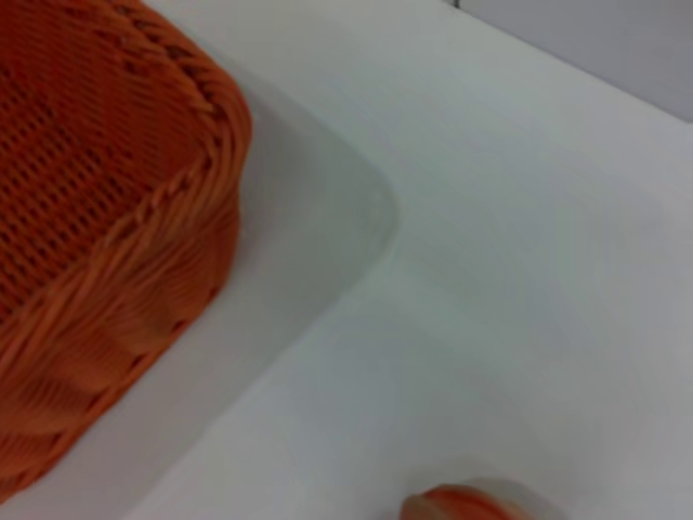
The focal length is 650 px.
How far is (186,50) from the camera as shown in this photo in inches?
9.07

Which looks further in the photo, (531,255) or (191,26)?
(191,26)

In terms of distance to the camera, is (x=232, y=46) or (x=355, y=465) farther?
(x=232, y=46)

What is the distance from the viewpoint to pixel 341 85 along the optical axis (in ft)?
1.064

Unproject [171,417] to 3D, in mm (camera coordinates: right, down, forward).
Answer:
(-72, 61, 260)

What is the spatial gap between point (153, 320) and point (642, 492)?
178 mm

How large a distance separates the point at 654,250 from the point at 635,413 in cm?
6.5

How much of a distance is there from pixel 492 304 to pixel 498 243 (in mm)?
28

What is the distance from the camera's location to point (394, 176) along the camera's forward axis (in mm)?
294

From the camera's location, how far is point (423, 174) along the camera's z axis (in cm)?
29.1

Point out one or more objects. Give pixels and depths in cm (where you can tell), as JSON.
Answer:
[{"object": "basket", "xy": [99, 195], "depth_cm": 31.4}, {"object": "bread", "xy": [466, 504]}]

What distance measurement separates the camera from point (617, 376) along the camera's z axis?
0.237m

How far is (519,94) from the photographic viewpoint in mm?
301

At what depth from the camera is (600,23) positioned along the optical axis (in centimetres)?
27.9

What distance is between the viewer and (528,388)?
240 mm

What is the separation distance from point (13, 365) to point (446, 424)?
143 millimetres

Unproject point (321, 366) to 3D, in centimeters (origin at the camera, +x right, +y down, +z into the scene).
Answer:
(-1.3, 4.1, 25.8)
